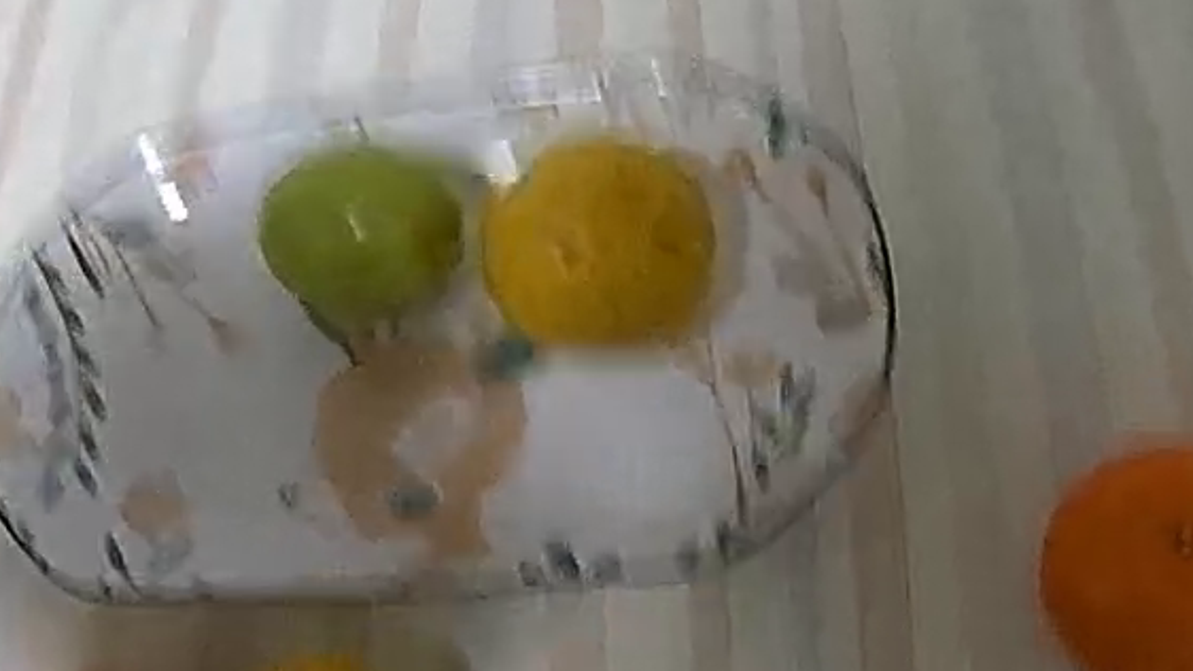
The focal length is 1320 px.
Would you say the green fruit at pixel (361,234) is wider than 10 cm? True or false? False.
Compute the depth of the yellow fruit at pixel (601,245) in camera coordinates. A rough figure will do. Approx. 32 cm.
